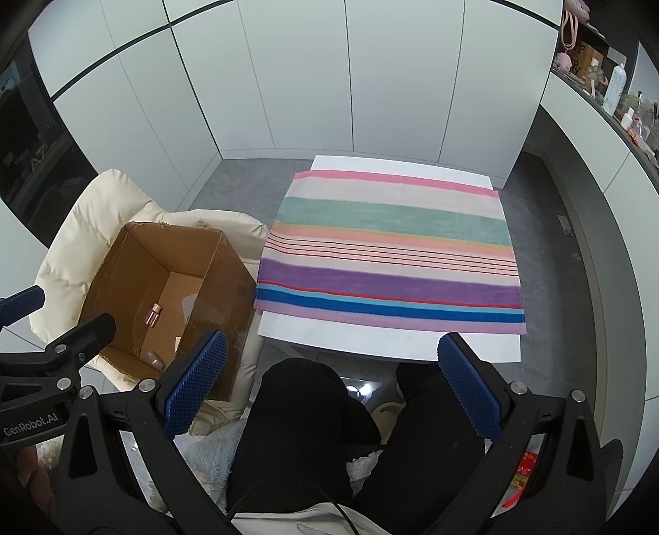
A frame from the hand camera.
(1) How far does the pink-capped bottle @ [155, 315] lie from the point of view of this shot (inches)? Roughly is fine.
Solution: It's 21 in away.
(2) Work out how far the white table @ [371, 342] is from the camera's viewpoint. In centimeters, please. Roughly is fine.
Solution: It's 45 cm away.
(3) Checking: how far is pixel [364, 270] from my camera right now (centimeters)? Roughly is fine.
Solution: Depth: 53 cm.
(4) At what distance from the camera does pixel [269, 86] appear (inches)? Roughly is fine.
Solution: Around 41 in.
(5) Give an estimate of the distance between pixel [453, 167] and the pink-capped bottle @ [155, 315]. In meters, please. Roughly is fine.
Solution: It's about 1.47 m.
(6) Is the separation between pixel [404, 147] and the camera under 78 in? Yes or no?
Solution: yes
